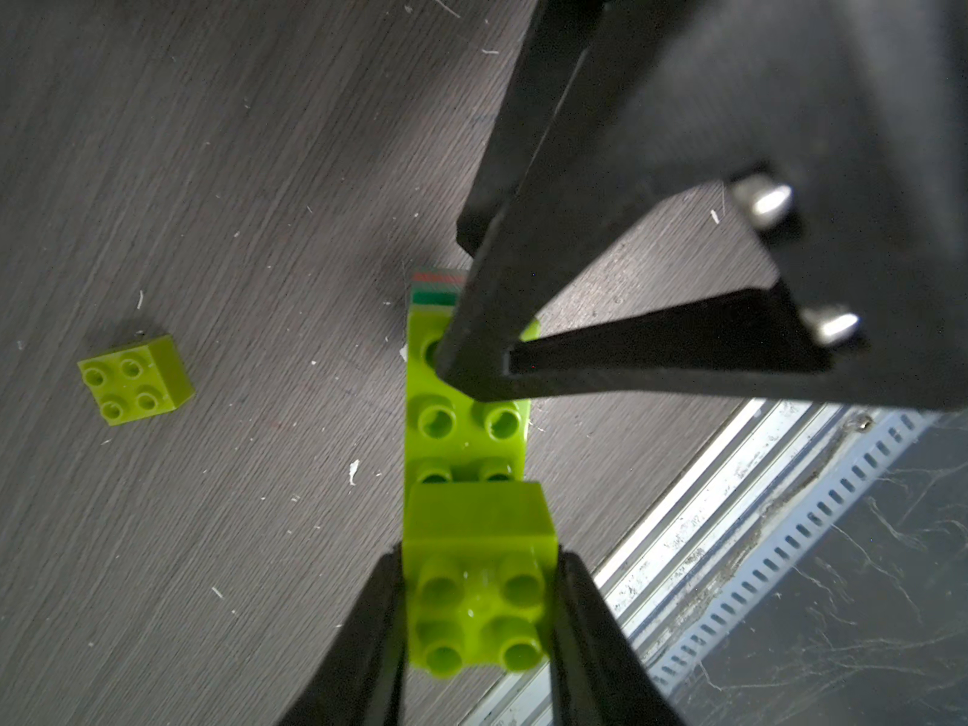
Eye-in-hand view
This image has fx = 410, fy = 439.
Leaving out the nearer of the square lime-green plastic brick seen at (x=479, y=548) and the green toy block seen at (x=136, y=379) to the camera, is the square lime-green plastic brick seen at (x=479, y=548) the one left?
no
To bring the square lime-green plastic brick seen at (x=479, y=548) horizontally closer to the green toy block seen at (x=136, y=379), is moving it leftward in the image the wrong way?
no
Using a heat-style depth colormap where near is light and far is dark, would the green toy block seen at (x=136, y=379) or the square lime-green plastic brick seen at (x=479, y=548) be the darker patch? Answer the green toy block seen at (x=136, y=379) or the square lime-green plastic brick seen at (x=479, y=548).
the green toy block
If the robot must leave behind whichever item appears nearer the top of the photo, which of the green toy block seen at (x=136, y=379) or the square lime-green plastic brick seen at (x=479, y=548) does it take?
the square lime-green plastic brick
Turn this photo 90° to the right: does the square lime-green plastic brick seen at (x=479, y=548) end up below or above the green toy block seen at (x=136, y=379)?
below
